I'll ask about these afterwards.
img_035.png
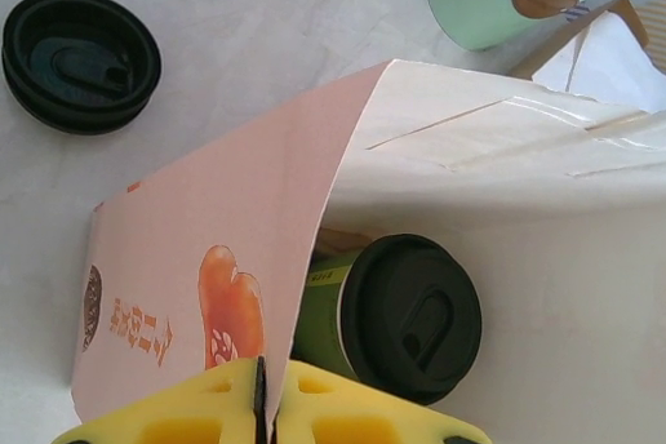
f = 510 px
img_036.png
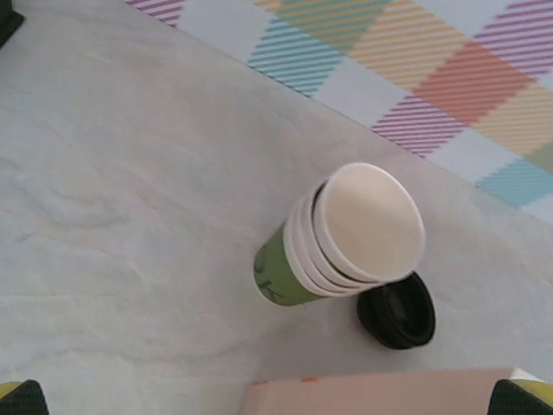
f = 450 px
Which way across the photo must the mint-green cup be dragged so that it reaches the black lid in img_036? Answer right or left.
Right

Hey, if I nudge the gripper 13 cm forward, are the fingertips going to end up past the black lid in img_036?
No

